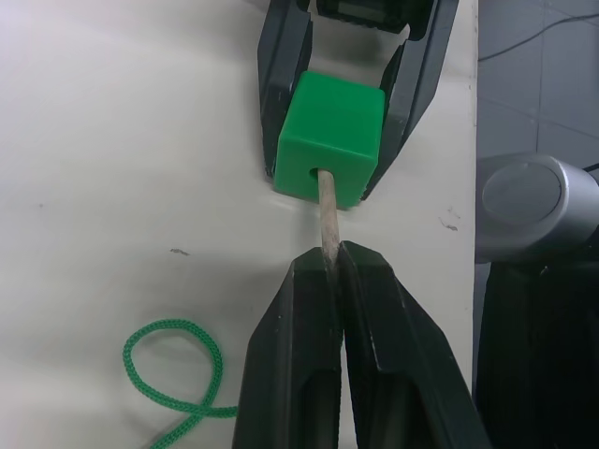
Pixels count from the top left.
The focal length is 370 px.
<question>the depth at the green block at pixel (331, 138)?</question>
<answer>approximately 0.108 meters</answer>
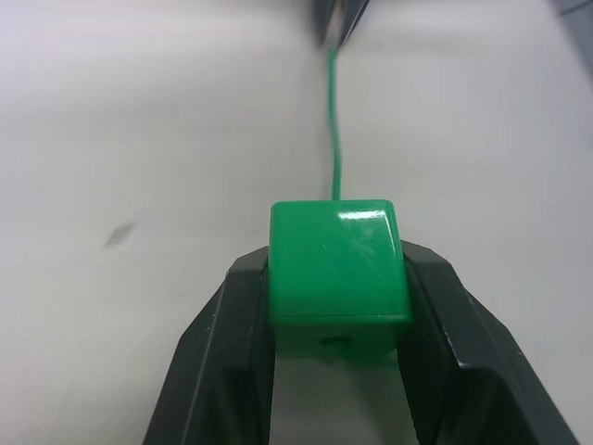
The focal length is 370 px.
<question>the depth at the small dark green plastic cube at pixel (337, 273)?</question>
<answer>approximately 0.071 meters</answer>
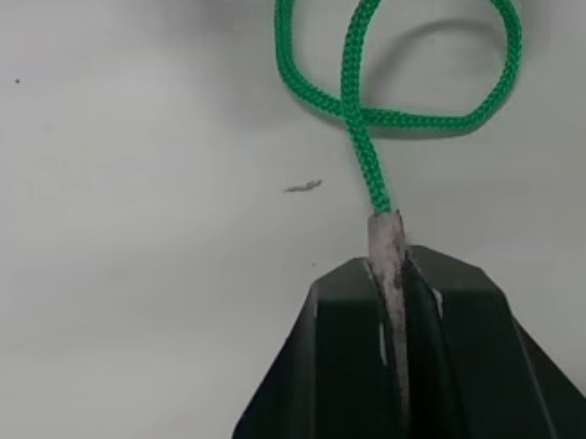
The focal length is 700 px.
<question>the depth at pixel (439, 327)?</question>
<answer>approximately 0.071 meters</answer>
